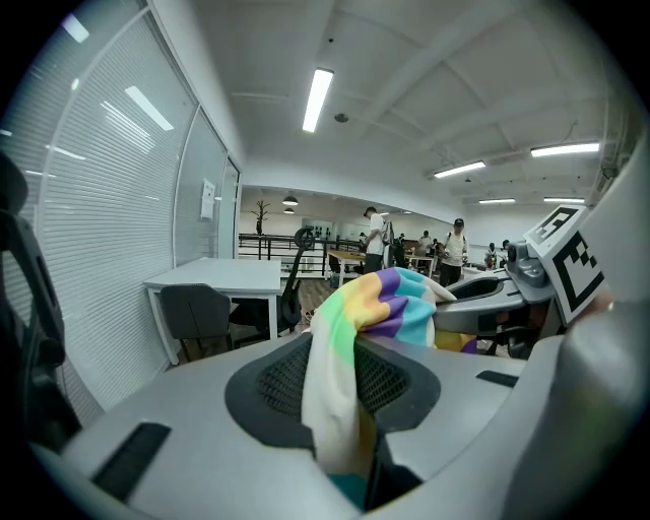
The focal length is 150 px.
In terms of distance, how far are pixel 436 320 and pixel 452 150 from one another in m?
4.71

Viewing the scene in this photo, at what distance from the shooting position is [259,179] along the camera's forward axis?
9.617ft

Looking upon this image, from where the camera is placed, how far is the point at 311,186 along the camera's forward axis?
3284 millimetres

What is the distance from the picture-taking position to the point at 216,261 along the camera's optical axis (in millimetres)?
1440

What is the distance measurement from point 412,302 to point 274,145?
3.90 m

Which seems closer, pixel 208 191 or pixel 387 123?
pixel 208 191

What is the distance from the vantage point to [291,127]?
260.7 cm

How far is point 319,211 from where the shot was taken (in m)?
5.00

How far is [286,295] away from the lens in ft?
3.46

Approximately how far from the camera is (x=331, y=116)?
2411 mm

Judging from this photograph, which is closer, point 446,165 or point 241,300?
point 241,300

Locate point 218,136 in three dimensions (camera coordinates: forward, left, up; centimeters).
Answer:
(141.2, 136.7, 154.9)

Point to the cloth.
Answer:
(350,367)

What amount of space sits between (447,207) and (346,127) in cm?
445.6

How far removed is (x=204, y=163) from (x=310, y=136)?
2.58 metres

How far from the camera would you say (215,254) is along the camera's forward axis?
1.94 m

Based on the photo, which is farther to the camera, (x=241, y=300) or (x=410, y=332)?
(x=241, y=300)

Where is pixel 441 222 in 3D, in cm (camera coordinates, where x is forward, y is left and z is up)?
(499.8, -439.7, 133.5)
